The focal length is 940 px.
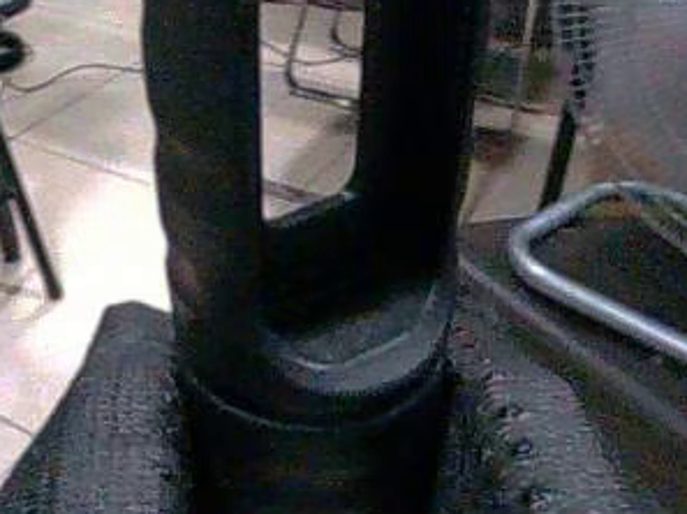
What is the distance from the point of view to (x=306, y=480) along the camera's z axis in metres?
0.079

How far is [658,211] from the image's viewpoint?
2.718 ft

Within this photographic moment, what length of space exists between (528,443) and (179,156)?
34 millimetres

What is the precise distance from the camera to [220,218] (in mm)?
66

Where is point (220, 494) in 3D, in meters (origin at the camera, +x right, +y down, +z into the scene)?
(-0.011, 0.021, 0.083)

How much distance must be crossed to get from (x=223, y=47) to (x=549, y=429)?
0.038 m

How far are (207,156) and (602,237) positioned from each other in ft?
2.920

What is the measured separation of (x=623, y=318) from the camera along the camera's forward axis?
0.802 meters

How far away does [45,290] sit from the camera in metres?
1.263

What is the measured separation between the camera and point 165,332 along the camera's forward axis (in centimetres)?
8.4

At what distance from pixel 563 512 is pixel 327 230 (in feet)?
0.089

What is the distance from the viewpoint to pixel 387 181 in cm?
7.4

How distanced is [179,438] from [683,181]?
2.566 ft

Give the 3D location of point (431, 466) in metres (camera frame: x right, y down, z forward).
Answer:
(0.008, 0.019, 0.085)

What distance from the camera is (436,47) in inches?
2.73

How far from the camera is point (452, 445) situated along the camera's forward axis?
83mm

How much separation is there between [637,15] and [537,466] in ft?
2.429

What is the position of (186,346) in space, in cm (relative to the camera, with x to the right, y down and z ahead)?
(-1.3, 0.7, 7.5)
